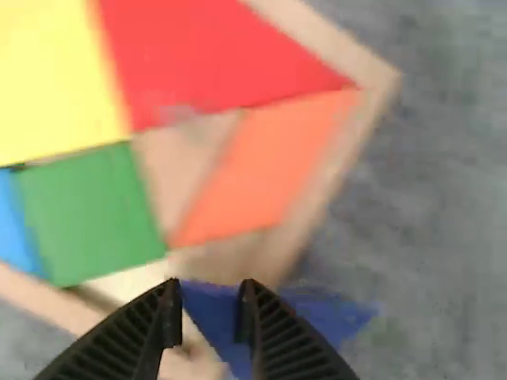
[request] 0.8 inches wide hole, the green square pass or not
[reply] No.
